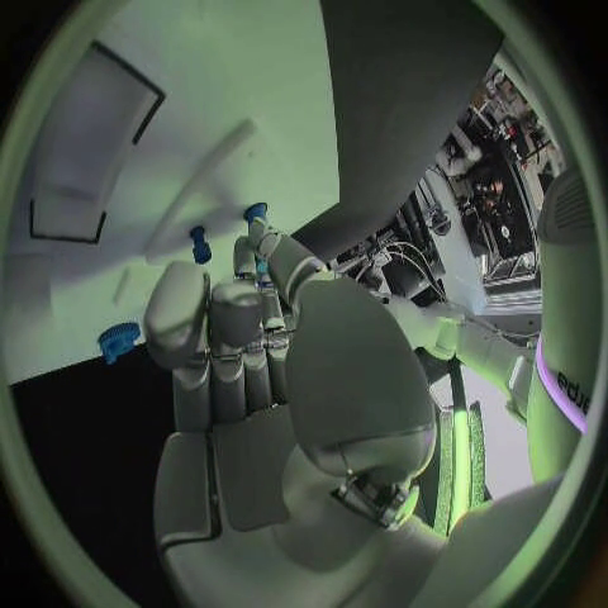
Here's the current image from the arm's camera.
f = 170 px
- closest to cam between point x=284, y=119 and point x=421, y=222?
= point x=284, y=119
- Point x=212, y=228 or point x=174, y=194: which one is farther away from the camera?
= point x=212, y=228
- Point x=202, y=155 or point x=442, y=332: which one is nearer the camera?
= point x=202, y=155
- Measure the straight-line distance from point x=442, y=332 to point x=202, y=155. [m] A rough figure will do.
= 0.53
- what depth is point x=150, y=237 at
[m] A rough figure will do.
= 0.09
